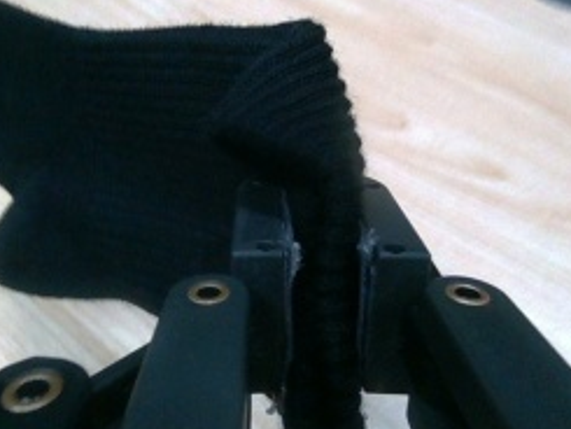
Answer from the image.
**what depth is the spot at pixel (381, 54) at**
272 mm

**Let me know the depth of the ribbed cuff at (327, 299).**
84 mm

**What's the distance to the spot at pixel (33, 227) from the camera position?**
166 mm

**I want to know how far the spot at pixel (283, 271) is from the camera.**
78 mm

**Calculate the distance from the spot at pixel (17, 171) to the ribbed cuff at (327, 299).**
127 mm

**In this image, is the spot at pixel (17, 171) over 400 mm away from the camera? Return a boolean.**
False

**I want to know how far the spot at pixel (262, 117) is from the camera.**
93 mm

